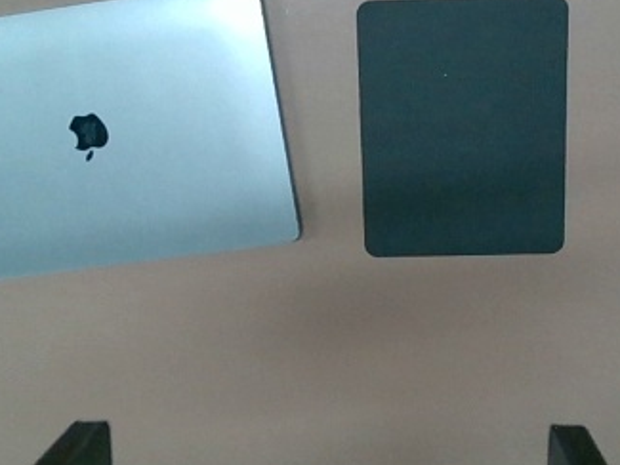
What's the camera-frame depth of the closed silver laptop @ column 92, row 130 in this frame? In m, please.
Approximately 0.601 metres.

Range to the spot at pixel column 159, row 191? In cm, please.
Looks like 61.0 centimetres.

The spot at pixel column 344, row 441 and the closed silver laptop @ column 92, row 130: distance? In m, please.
Estimated: 0.340 metres.

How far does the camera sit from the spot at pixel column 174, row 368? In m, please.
Looks like 0.666 metres.

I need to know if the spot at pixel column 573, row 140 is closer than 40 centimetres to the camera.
No

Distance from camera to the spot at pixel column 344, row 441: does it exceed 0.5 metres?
Yes

